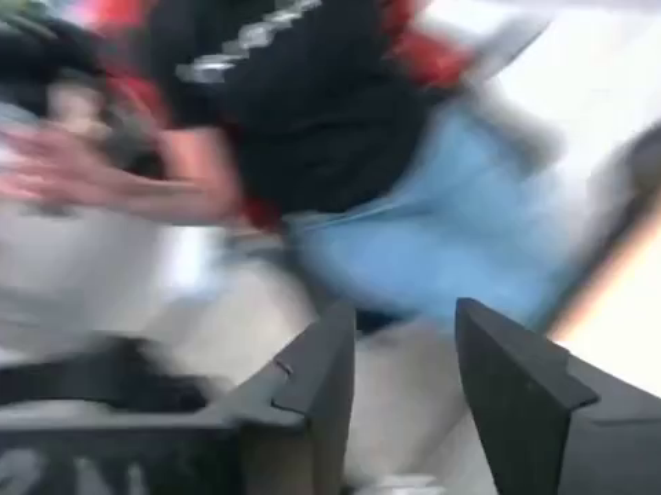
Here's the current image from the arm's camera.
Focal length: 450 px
Which object has the greater depth, pixel (660, 352) or pixel (603, 81)?
Options: pixel (603, 81) | pixel (660, 352)
pixel (603, 81)
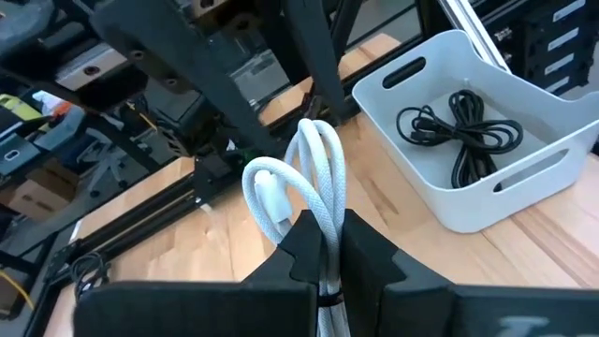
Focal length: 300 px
Which object has the greater depth, pixel (496, 175) or the white bin at (440, 202)?
Options: pixel (496, 175) | the white bin at (440, 202)
the white bin at (440, 202)
